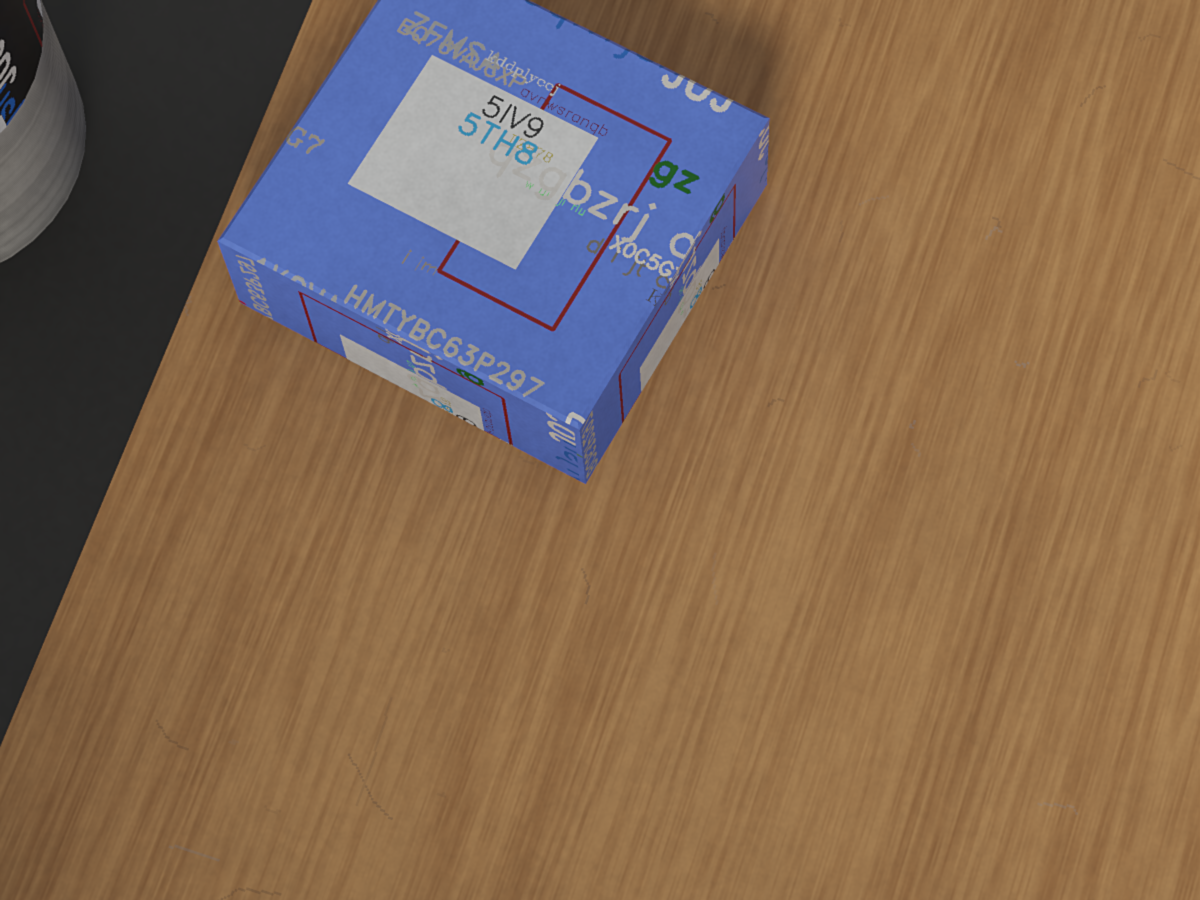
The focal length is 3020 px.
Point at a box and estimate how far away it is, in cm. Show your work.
Position in the image: (499, 217)
Opposite edges: (307, 106), (691, 308)
Span in the image = √((691 − 307)² + (308 − 106)²) = 434 px
True span ≈ 7.9 cm
Distance = focal length × true span ÷ span in the image = 3020 × 7.9 ÷ 434 = 55.0 cm
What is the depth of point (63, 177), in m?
0.571
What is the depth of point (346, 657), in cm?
54.1
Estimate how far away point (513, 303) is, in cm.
53.3
